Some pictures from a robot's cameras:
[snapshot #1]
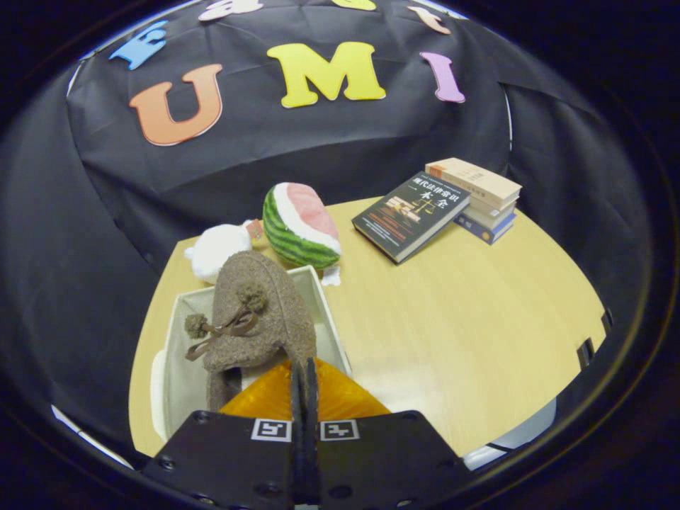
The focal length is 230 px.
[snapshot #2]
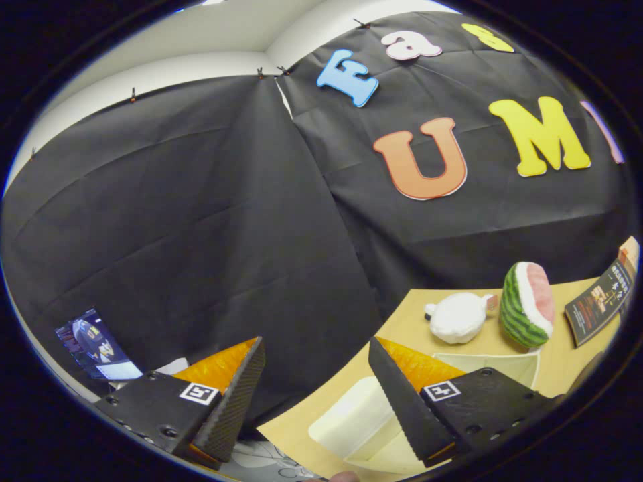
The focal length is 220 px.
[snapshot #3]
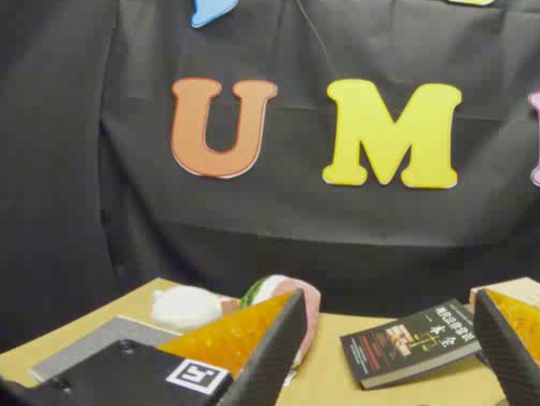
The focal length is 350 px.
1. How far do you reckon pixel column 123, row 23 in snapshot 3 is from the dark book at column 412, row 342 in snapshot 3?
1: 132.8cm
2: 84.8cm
1
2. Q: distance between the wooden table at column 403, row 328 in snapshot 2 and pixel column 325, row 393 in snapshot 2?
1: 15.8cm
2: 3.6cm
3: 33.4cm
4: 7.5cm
3
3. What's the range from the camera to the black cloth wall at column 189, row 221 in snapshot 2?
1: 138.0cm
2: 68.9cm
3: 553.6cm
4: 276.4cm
2
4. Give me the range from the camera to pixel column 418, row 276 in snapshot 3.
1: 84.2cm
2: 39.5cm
1
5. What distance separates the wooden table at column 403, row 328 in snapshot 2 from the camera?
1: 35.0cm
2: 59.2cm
2
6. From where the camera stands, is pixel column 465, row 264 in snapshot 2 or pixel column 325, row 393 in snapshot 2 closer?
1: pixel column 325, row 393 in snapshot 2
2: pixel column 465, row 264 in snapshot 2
1
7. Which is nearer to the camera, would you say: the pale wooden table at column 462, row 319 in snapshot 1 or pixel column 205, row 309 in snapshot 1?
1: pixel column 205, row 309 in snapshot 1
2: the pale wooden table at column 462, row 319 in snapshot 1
1
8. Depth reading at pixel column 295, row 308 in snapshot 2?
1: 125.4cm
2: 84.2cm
2
